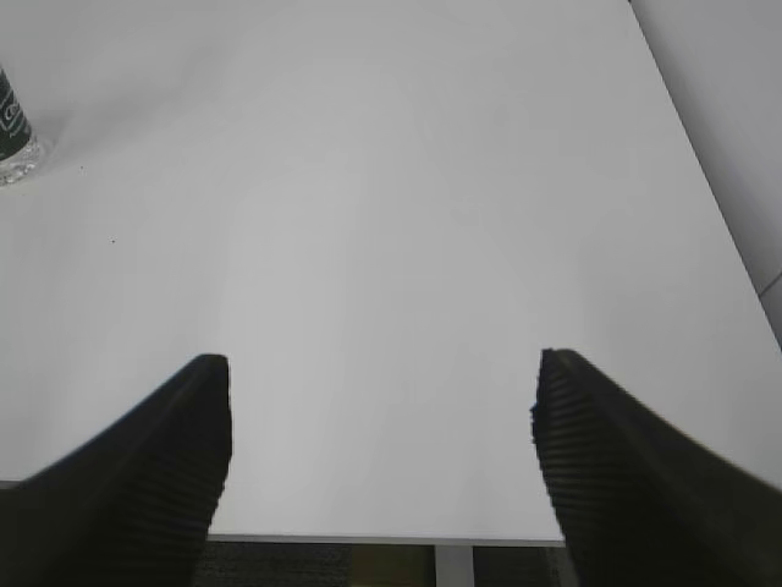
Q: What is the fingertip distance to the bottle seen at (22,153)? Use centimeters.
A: 43.1 cm
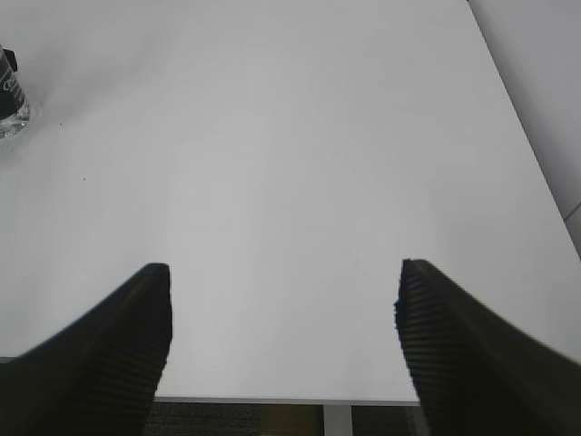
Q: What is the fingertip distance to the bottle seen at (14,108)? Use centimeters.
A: 42.1 cm
